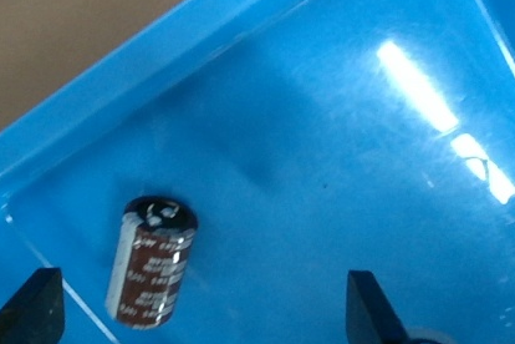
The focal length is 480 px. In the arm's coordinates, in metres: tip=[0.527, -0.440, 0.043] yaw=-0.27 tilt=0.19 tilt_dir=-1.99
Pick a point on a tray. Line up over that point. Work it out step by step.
Tray: pixel (389, 96)
Where the gripper would land: (214, 226)
Gap right in the image ~ 0.071 m
Gap up in the image ~ 0.057 m
Image right, in the arm's axes = (cos(yaw), sin(yaw)) = (cos(-0.27), sin(-0.27)) = (0.964, -0.267)
Image up, in the arm's axes = (-sin(yaw), cos(yaw)) = (0.267, 0.964)
Move = gap right * image right + gap up * image up = 0.071 * (0.964, -0.267) + 0.057 * (0.267, 0.964) = (0.084, 0.036) m
New position = tip + move = (0.527, -0.440) + (0.084, 0.036) = (0.611, -0.404) m
Distance to move = sqrt(0.084**2 + 0.036**2) = 0.091 m
Lined up before the move (within 0.02 m)? 0.091 >= 0.02, so no
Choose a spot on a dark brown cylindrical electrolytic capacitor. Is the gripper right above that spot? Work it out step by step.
Dark brown cylindrical electrolytic capacitor: pixel (158, 226)
Where the gripper would land: (214, 226)
Gap right in the image ~ -0.020 m
Gap up in the image ~ 0.012 m
Image right, in the arm's axes = (cos(yaw), sin(yaw)) = (cos(-0.27), sin(-0.27)) = (0.964, -0.267)
Image up, in the arm's axes = (-sin(yaw), cos(yaw)) = (0.267, 0.964)
Move = gap right * image right + gap up * image up = -0.020 * (0.964, -0.267) + 0.012 * (0.267, 0.964) = (-0.016, 0.017) m
New position = tip + move = (0.527, -0.440) + (-0.016, 0.017) = (0.511, -0.423) m
Distance to move = sqrt((-0.016)**2 + 0.017**2) = 0.023 m
Lined up (within 0.02 m)? 0.023 >= 0.02, so no
